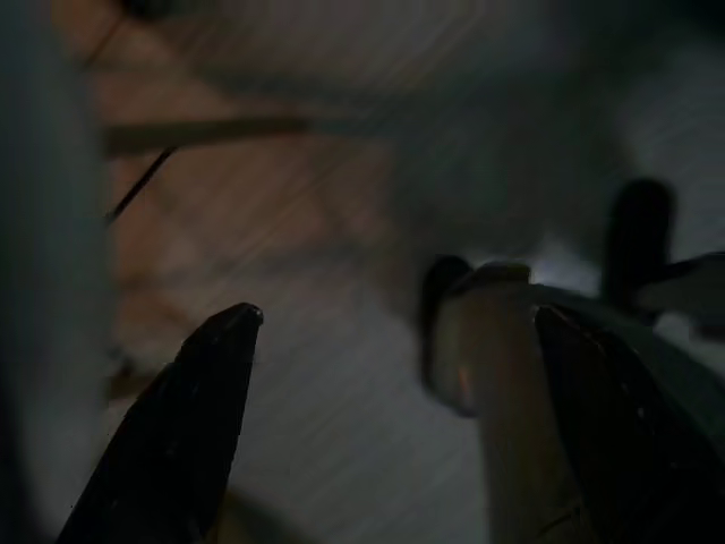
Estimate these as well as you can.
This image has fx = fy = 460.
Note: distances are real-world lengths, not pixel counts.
**Please determine how far apart point <304, 262> and point <542, 241> are. Reply in plain English.**
The vector from point <304, 262> to point <542, 241> has a length of 0.286 metres.

**I need to know: is point <469, 74> over 1 metre from the camera? Return a boolean.**
false

**Give me the depth of point <209, 59>. Reply in plain English.**
From the lens, point <209, 59> is about 0.527 metres away.

**What's the camera's distance to point <542, 241>? Reply in plain English.**
From the lens, point <542, 241> is about 0.548 metres away.

**Find the depth of point <670, 252>. Reply in plain English.**
The estimated depth of point <670, 252> from the camera is 0.539 metres.

**From the viewpoint of this shot, is point <304, 262> under 1 metre away? Return a boolean.**
true

**What's the distance from my viewpoint to point <452, 209>? Reply in plain English.**
From the lens, point <452, 209> is about 0.543 metres away.

**Give me the range from the camera to point <126, 350>. Reply in plain English.**
Point <126, 350> is at a depth of 0.584 metres.

